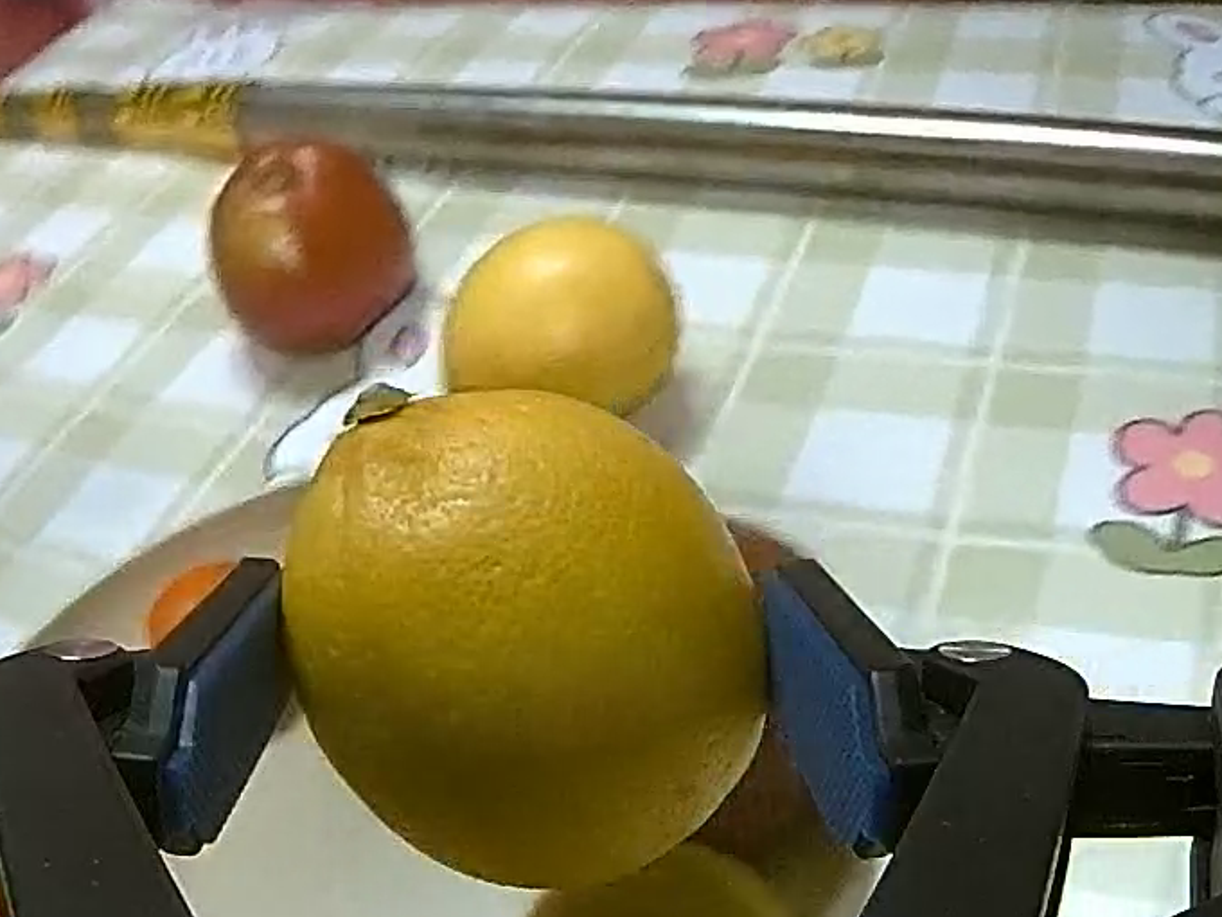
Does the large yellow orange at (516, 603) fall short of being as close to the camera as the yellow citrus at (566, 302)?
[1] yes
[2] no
2
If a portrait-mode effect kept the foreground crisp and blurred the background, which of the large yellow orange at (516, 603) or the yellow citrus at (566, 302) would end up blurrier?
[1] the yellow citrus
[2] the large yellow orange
1
